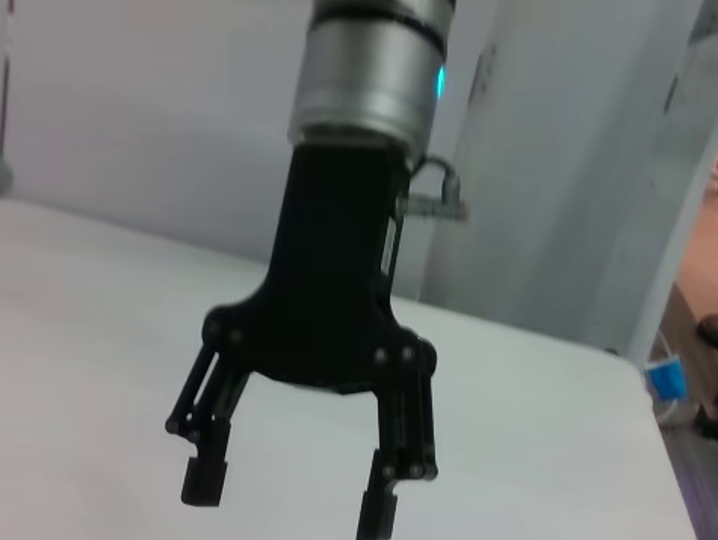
How do the point at (73, 533) and the point at (541, 253) compare, which is closer to the camera?
The point at (73, 533)
How much distance separates the camera from the point at (24, 431)?
About 50.5 cm
Roughly how much farther back than the point at (160, 348) is the point at (262, 8)?
About 15.1 cm
how far the point at (262, 8) from the point at (541, 253)
About 33.5 cm
Could you figure out which of the point at (345, 241) and the point at (294, 519) is farther away?
The point at (294, 519)
How far off is the point at (160, 348) from the point at (73, 533)?
About 20.7 cm
How far is the point at (294, 519) to the point at (345, 241)?
About 20.8 cm
